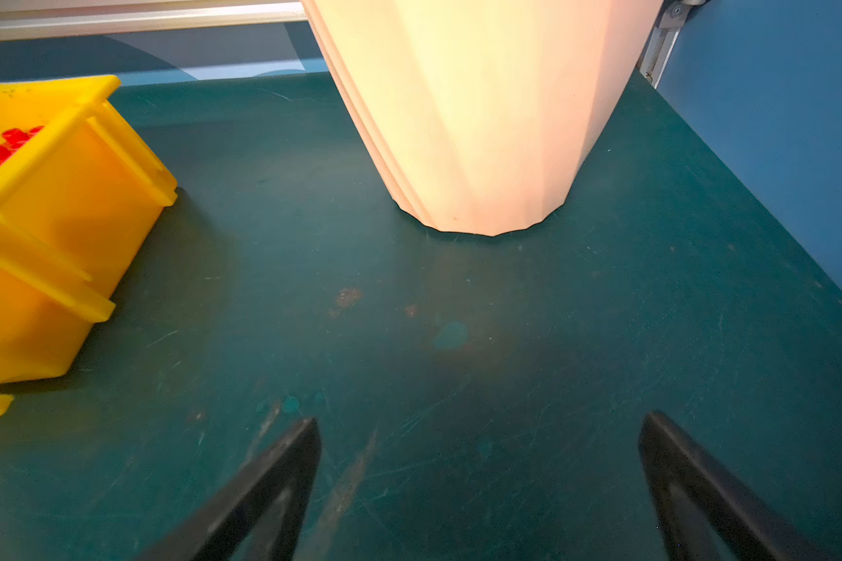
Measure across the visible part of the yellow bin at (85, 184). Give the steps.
True span ≈ 14.9 cm
Edge pixels: (88, 77), (88, 332)
Span in the image = 332 − 77 = 255 px
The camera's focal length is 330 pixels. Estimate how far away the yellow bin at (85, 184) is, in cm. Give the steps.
Depth = focal length × true span ÷ span in the image = 330 × 14.9 ÷ 255 = 19.3 cm
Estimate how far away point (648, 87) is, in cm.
38.4
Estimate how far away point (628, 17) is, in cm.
13.2
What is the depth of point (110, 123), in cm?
20.7
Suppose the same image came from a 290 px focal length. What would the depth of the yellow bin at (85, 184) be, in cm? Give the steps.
Depth = focal length × true span ÷ span in the image = 290 × 14.9 ÷ 255 = 16.9 cm
